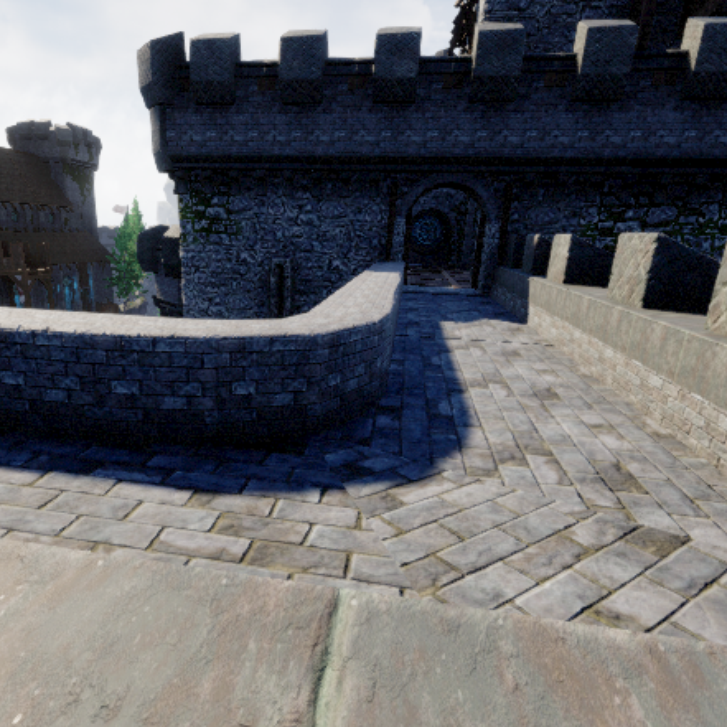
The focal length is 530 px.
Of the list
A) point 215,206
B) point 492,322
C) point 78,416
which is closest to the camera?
point 78,416

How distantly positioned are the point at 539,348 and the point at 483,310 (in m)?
5.16

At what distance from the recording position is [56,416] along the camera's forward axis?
15.1ft

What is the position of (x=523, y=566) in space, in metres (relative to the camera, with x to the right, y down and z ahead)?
(0.97, 1.26, 3.28)

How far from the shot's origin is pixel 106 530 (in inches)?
126

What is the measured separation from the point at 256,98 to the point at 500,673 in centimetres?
1999

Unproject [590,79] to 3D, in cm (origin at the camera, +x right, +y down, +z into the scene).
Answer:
(650, -818, 1708)

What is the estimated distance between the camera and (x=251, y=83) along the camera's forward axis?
18.1m

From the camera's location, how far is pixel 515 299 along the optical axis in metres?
14.8

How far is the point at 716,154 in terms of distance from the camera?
58.1 ft

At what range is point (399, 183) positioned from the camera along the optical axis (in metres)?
19.0

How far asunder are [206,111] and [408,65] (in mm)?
6811

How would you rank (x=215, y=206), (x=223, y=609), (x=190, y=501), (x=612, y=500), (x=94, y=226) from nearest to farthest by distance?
(x=223, y=609), (x=190, y=501), (x=612, y=500), (x=215, y=206), (x=94, y=226)

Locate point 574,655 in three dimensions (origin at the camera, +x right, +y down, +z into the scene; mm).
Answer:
(447, 628, 1138)

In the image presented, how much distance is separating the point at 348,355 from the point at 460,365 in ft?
11.8

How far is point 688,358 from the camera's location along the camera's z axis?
5.76 metres

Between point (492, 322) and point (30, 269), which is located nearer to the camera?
point (492, 322)

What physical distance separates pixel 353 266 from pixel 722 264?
47.7 feet

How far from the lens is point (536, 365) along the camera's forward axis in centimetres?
884

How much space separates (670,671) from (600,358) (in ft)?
24.9

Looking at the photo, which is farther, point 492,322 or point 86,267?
point 86,267

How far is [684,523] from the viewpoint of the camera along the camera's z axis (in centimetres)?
399
